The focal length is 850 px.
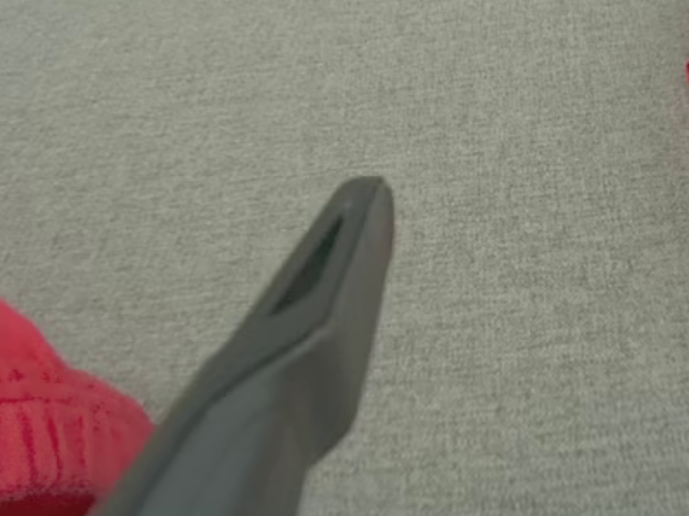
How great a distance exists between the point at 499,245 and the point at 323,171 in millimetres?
58

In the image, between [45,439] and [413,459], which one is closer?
[45,439]

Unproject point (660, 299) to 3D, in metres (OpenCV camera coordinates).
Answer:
(0.069, 0.010, 0.182)

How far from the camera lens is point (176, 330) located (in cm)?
21.6

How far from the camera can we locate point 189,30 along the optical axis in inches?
12.17

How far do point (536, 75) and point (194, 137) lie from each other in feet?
0.34

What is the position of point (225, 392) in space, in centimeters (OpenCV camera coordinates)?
(-1.0, 1.2, 8.3)

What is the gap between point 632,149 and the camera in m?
0.21

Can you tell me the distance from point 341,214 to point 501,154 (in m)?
0.13

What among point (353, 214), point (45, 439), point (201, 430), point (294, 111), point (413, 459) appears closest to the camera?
point (201, 430)

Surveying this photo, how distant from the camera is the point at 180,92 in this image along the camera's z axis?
11.08 inches

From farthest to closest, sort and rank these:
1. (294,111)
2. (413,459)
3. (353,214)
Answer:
1. (294,111)
2. (413,459)
3. (353,214)

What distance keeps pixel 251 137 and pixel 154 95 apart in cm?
4.6

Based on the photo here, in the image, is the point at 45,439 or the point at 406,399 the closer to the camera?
the point at 45,439

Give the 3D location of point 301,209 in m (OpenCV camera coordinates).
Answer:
(-0.010, -0.013, 0.230)

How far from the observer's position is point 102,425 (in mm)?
157

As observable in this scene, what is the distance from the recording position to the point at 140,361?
212mm

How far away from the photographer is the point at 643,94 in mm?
223

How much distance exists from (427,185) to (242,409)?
0.488 ft

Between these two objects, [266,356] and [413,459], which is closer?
[266,356]

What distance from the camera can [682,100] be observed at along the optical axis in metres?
0.22

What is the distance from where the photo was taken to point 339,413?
9.1 cm
